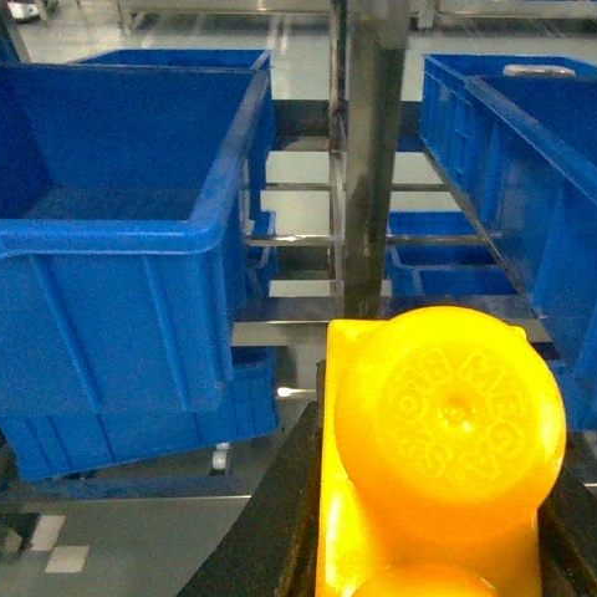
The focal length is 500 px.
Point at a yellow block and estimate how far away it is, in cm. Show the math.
Location: (445, 417)
Endpoints: (322, 448), (563, 460)
Span in pixels = sqrt((563 - 322)^2 + (460 - 448)^2) = 241 px
Real span ≈ 3.2 cm
Distance = focal length * real span / span in pixels = 500 * 3.2 / 241 = 6.6 cm
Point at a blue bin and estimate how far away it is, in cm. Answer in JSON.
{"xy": [98, 292], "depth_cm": 31.4}
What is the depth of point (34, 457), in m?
0.776
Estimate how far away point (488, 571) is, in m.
0.069
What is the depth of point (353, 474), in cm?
6.9
